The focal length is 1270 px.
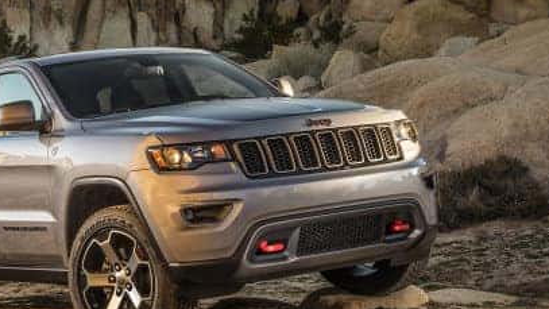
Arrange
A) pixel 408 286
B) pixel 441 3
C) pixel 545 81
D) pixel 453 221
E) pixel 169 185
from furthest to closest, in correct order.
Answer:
pixel 441 3
pixel 545 81
pixel 453 221
pixel 408 286
pixel 169 185

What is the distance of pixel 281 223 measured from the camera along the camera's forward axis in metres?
6.76

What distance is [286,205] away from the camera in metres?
6.78

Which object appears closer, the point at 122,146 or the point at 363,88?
the point at 122,146

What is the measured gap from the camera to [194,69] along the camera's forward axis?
27.8 feet

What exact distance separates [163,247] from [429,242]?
5.62ft

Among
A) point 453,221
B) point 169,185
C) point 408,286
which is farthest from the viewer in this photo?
point 453,221

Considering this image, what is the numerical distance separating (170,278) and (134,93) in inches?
62.6

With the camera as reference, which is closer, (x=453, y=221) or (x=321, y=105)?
(x=321, y=105)

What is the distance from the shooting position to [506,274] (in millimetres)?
10622

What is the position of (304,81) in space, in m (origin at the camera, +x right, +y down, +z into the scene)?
(0.62, -1.53, 26.70)

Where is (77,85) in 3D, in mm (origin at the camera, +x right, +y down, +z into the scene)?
(-1230, -430, 7918)

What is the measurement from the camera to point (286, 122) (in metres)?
7.03

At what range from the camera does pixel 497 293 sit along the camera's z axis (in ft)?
29.8

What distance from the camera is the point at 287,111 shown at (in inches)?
285

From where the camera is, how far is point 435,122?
15.5m

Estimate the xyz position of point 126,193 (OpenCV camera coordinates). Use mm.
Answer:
(-812, 214, 6939)

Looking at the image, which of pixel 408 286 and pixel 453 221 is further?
pixel 453 221

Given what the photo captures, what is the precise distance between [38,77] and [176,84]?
871 millimetres

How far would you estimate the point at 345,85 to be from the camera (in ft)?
56.4

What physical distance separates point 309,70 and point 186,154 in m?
25.6

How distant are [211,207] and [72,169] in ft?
3.41

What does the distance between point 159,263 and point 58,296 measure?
11.3ft
